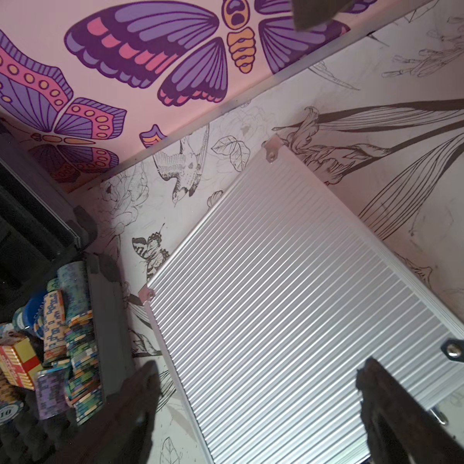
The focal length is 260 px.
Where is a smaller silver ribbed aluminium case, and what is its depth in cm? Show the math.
Location: (297, 288)
Edge pixels: (198, 432), (384, 246)
Span in the image = sqrt((384 - 198)^2 + (432 - 246)^2) = 263 px
Real span ≈ 19.9 cm
Distance = focal length * real span / span in the image = 260 * 19.9 / 263 = 19.7 cm
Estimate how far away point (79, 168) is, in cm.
48.3
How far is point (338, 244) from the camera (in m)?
0.188
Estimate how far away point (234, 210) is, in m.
0.237
